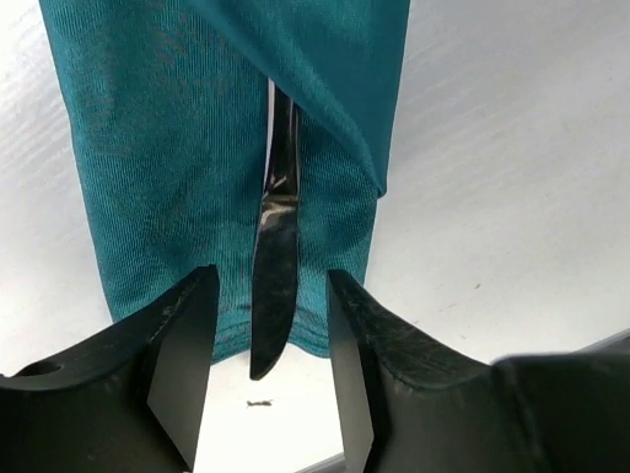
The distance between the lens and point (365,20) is 0.115 metres.
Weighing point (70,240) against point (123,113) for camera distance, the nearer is point (123,113).
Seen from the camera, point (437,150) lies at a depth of 0.159 metres.
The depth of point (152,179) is 0.130 metres.
